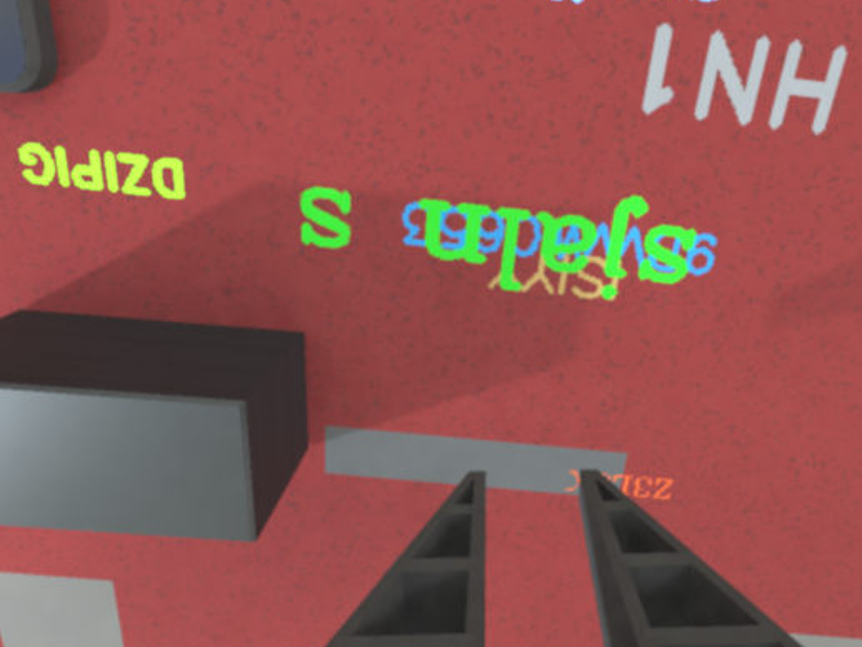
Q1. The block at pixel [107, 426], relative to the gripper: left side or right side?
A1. left

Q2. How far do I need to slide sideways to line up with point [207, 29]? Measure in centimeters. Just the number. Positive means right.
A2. -7.9

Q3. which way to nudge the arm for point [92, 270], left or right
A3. left

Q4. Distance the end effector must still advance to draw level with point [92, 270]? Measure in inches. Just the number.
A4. 1.5

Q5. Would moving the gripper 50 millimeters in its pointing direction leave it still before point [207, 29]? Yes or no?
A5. no

